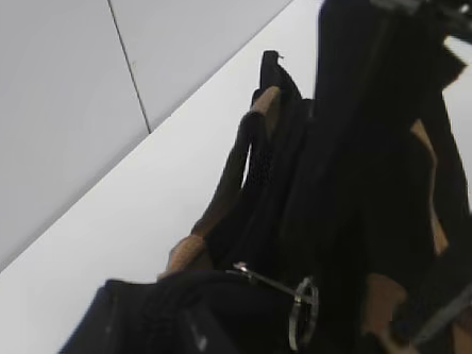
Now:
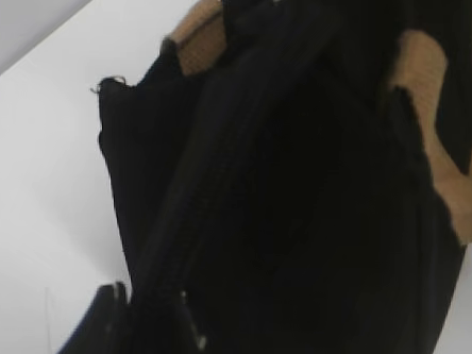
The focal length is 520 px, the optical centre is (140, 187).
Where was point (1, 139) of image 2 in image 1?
[11, 331]
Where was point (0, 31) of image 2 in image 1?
[11, 225]
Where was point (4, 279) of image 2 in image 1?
out of view
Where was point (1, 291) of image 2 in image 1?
out of view
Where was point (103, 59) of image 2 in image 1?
[105, 245]
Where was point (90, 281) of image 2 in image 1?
out of view
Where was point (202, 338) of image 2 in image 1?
on the gripper
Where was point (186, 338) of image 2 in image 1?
on the gripper
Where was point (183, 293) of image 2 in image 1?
on the gripper
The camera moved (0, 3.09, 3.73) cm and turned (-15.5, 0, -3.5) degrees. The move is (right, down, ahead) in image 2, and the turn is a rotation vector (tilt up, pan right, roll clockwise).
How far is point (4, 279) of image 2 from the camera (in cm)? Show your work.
In image 1: out of view, so can't triangulate
Depth ~ 35.1 cm
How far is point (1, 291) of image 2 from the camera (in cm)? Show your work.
In image 1: out of view, so can't triangulate
Depth ~ 34.7 cm
